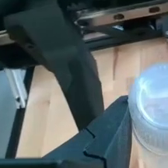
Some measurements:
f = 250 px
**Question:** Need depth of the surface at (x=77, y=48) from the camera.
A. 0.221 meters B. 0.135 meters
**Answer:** B

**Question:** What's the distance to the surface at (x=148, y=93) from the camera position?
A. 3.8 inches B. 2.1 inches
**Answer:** A

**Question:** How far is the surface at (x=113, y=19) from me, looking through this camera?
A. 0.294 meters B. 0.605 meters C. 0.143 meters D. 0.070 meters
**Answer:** C

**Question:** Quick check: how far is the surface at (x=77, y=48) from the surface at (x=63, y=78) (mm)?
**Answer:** 18 millimeters

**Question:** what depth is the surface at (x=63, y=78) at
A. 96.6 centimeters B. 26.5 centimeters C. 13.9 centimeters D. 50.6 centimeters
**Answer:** C

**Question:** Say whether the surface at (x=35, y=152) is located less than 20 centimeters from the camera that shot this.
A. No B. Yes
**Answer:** A

